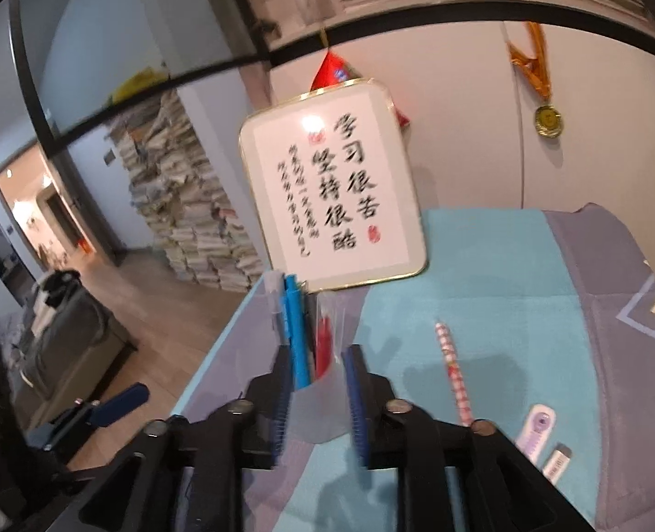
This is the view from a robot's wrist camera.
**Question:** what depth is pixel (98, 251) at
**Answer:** 2613 millimetres

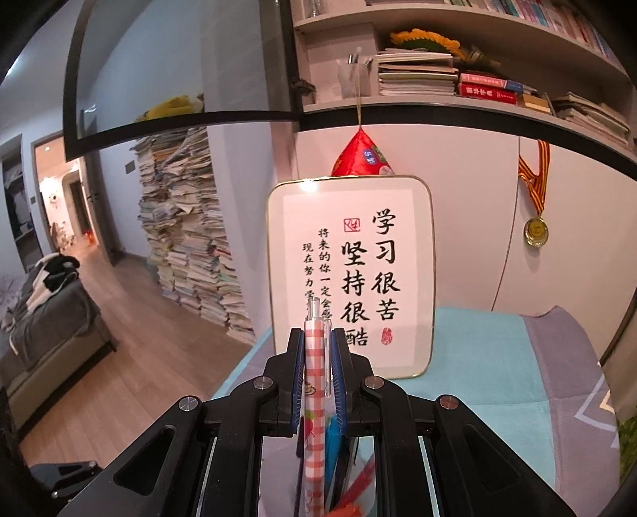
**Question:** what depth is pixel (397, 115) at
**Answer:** 449 millimetres

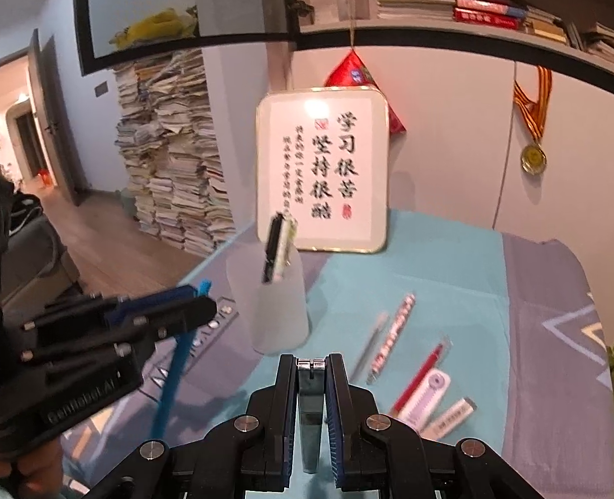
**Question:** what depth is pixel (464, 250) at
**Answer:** 427 millimetres

